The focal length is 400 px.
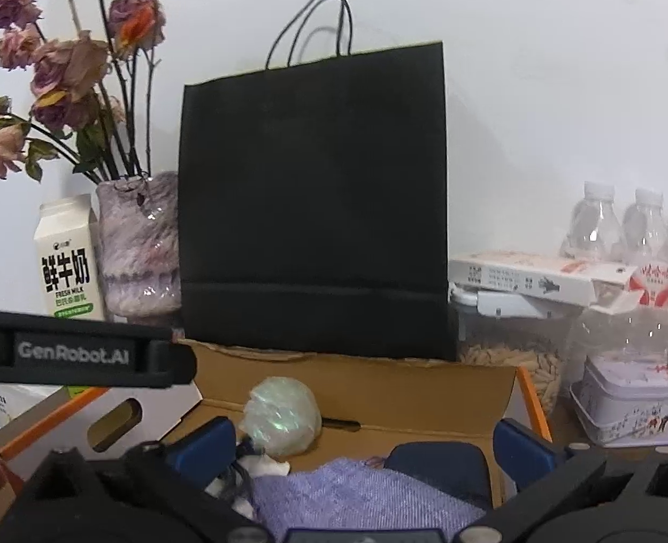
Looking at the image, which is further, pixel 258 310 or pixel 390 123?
pixel 258 310

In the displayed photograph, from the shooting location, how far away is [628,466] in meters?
0.065

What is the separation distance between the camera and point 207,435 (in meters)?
0.106

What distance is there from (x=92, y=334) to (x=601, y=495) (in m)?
0.150

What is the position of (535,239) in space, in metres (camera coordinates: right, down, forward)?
(0.210, -0.039, 0.379)

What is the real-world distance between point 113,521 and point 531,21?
0.491 meters

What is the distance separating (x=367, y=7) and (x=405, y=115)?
210 millimetres

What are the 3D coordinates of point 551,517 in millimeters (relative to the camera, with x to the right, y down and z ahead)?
(39, 44, 54)

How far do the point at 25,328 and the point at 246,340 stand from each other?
0.904 ft

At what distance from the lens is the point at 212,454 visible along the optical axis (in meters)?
0.105

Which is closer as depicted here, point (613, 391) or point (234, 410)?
point (613, 391)

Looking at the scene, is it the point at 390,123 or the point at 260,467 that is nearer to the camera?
the point at 260,467

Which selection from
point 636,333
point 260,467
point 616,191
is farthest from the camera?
point 616,191

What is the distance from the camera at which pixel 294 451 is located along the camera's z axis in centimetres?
28.3

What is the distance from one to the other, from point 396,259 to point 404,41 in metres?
0.255

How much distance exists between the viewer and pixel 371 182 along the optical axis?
301mm

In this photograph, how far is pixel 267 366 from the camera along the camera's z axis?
347 mm

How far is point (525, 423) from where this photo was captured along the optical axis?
0.224 meters

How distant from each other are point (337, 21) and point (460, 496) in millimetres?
468

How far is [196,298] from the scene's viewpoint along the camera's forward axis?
0.371 meters

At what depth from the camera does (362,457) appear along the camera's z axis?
28.9 cm

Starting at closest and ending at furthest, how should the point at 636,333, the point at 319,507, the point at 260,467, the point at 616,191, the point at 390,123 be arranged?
the point at 319,507 < the point at 260,467 < the point at 390,123 < the point at 636,333 < the point at 616,191

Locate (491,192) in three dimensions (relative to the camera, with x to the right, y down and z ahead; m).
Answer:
(0.160, -0.086, 0.384)
